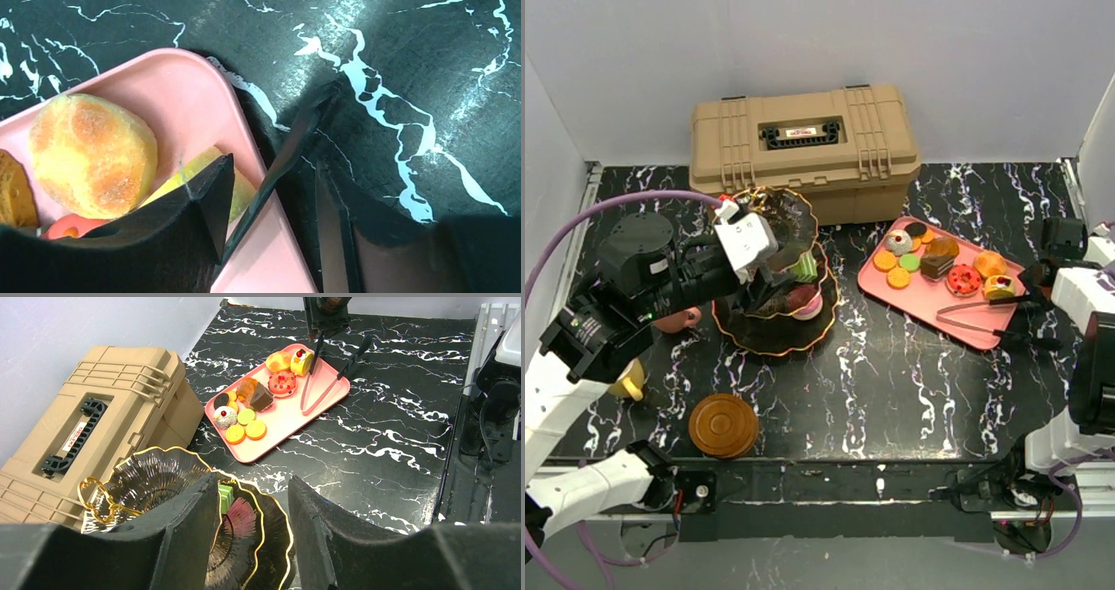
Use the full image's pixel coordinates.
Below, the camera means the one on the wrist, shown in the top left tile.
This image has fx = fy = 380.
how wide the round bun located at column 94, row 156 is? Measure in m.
Roughly 0.066 meters
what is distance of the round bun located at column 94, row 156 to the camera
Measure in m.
Roughly 0.175 meters
